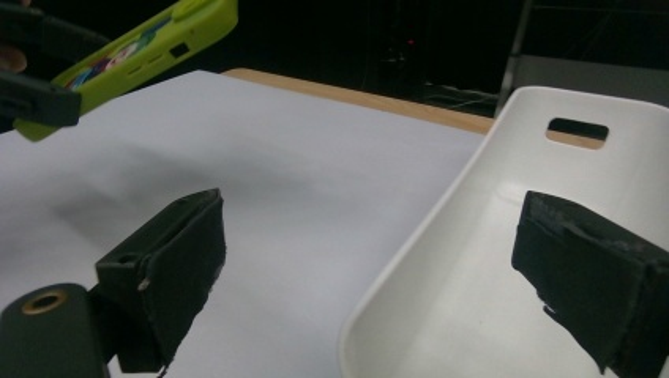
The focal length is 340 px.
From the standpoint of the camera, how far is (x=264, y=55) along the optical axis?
1.610 m

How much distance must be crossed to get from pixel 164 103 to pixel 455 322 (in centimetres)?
49.8

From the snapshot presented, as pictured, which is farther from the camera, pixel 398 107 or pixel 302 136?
pixel 398 107

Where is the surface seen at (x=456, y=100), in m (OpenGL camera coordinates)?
(0.727, 0.525, -2.008)

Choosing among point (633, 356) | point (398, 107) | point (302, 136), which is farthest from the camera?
point (398, 107)

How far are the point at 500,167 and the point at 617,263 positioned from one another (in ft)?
0.814

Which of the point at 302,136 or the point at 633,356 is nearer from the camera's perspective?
the point at 633,356

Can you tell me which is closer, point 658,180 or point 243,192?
point 658,180

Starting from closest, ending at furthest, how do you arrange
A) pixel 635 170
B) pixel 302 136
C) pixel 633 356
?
pixel 633 356 < pixel 635 170 < pixel 302 136

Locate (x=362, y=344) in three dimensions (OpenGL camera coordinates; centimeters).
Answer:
(1.0, -5.5, -12.1)

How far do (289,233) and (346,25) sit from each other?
4.520 ft

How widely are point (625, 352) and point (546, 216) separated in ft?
0.100

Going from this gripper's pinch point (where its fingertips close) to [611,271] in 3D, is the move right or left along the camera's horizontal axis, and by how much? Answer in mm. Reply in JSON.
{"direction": "right", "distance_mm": 45}

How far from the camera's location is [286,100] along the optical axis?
51.3 centimetres

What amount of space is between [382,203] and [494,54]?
199.8 cm

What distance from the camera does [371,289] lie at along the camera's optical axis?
0.117 m

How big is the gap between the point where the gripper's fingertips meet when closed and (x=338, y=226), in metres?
0.176

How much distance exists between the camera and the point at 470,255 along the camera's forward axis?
250 millimetres

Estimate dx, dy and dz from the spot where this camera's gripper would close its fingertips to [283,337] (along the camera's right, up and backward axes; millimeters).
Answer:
(-39, -83, -96)

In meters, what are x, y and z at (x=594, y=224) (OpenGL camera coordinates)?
(0.057, -0.008, -0.074)

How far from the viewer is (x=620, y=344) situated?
0.064 m

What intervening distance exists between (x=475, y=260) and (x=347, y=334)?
0.173 meters

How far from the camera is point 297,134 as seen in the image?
1.387 feet

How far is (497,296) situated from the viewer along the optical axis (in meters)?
0.222

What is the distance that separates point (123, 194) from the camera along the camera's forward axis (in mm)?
332

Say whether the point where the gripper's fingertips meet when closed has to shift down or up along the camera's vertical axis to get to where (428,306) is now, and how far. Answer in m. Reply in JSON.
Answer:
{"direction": "down", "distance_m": 0.064}

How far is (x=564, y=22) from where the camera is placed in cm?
152.6
